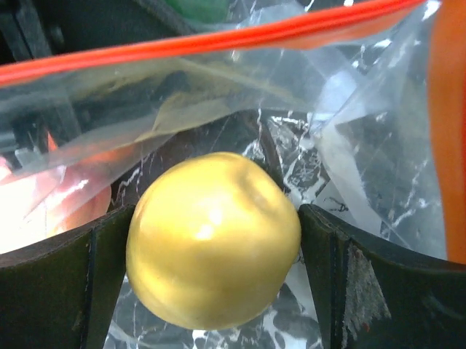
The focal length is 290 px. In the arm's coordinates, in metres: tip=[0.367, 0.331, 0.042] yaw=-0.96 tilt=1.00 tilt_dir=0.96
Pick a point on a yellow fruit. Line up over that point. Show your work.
Yellow fruit: pixel (214, 239)
Going straight down, the gripper lands at: (217, 209)
Gap right in the image ≈ 0.021 m
Gap up in the image ≈ -0.007 m
Image right, in the arm's axes = (cos(yaw), sin(yaw)) = (cos(-0.96), sin(-0.96)) = (0.574, -0.819)
Image up, in the arm's axes = (-sin(yaw), cos(yaw)) = (0.819, 0.574)
Move = gap right × image right + gap up × image up = 0.021 × (0.574, -0.819) + (-0.007) × (0.819, 0.574) = (0.006, -0.021) m
Target = tip + move = (0.367, 0.331) + (0.006, -0.021) = (0.373, 0.310) m
Length of the move = √(0.006² + (-0.021)²) = 0.022 m
Lined up before the move (within 0.02 m)? 0.022 ≥ 0.02, so no
